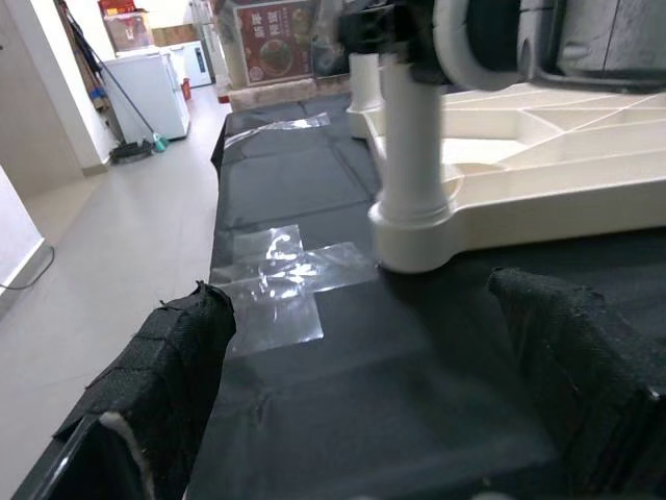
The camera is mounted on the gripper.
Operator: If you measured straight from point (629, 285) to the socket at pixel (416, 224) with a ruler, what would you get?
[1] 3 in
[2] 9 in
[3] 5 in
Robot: 3
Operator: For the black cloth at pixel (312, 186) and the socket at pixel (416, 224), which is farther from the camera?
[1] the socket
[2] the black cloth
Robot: 2
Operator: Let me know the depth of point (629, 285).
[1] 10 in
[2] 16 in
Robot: 1
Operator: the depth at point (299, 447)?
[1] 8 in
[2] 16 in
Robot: 1
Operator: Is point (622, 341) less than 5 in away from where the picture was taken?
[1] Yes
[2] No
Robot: 1
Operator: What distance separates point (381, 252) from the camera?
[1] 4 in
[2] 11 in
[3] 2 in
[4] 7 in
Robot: 2
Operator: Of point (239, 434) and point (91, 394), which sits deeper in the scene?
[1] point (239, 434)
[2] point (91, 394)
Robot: 1
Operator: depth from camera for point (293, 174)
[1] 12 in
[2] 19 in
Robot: 2
